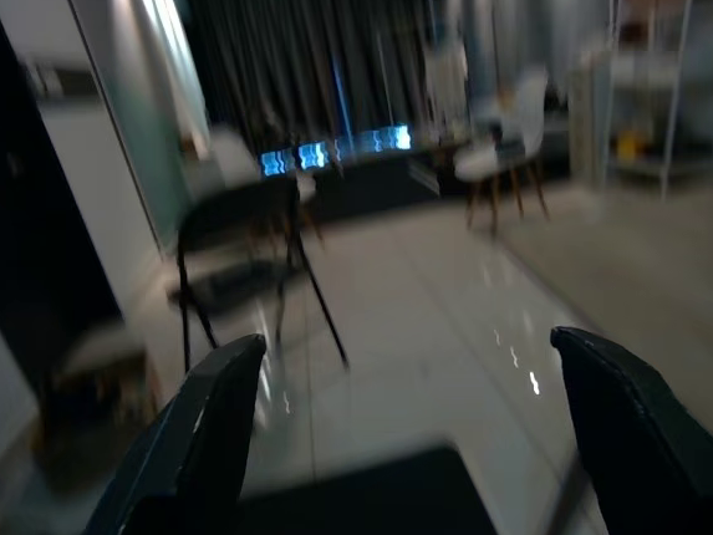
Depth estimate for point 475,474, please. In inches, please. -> 47.1 inches.
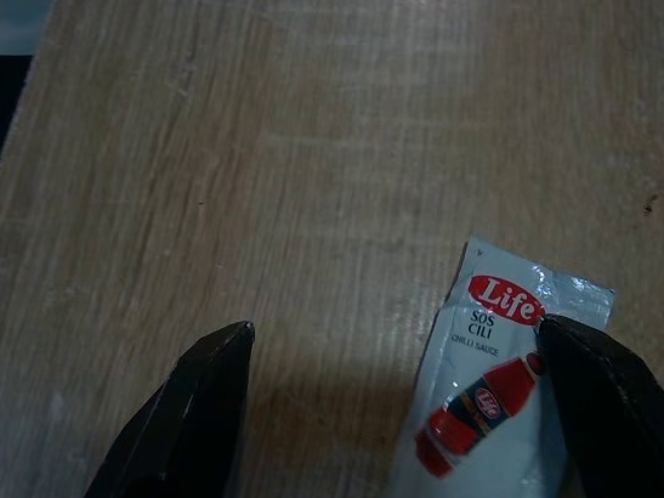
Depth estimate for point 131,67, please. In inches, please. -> 6.2 inches.
